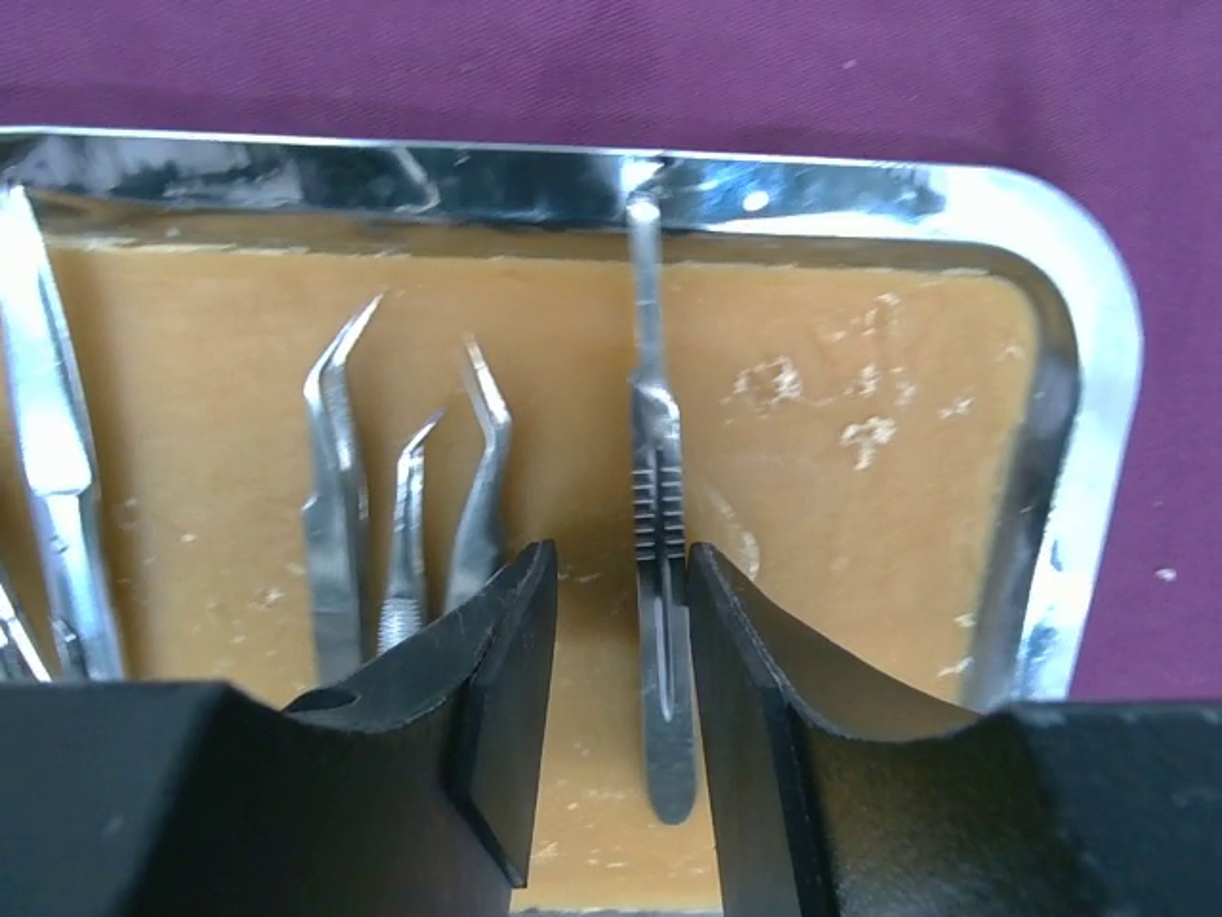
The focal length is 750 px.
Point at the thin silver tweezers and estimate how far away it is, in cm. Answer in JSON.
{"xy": [44, 381], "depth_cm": 12.8}
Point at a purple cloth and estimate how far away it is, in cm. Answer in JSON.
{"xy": [1093, 96], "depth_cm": 13.6}
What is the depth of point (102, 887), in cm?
2.9
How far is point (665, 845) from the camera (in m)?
0.179
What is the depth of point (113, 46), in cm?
12.2
